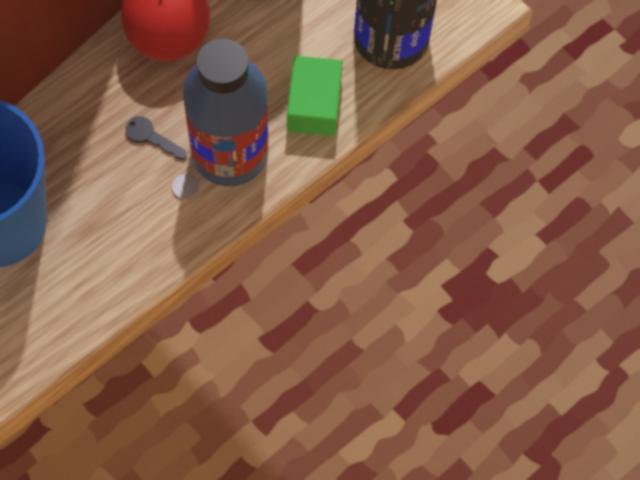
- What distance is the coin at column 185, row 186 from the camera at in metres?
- about 0.889 m
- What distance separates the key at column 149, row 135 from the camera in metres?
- about 0.901 m
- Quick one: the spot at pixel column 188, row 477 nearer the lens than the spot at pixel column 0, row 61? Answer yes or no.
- no
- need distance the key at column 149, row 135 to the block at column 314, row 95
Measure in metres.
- about 0.114 m
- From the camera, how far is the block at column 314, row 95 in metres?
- about 0.893 m
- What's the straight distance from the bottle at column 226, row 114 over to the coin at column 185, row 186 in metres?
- about 0.094 m
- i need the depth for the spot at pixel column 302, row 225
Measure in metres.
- about 1.810 m
